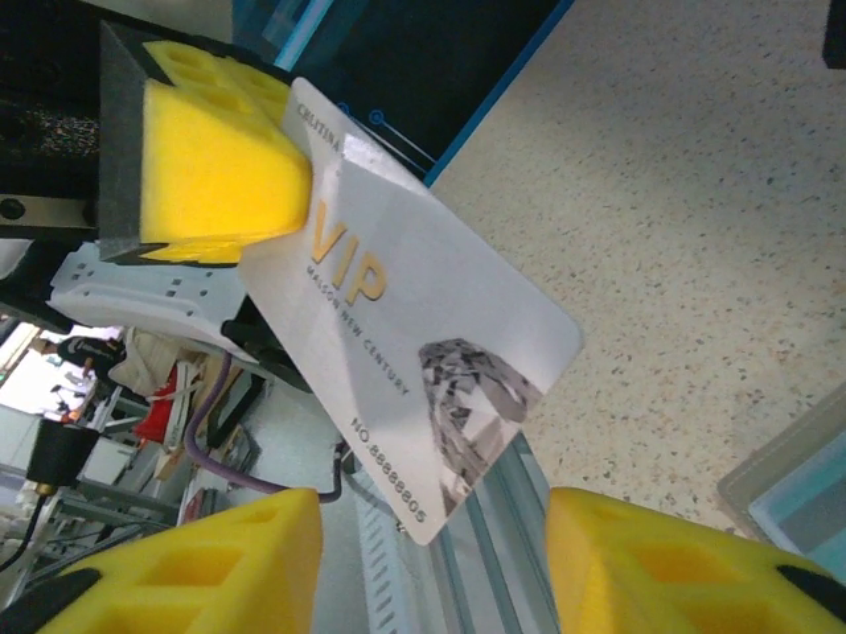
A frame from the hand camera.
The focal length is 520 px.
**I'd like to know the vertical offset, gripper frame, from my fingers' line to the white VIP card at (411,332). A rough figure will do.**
31 mm up

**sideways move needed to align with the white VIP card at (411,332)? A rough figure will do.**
4 mm left

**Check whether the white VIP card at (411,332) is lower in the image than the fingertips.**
no

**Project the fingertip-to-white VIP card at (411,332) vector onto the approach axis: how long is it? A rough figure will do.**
12 mm

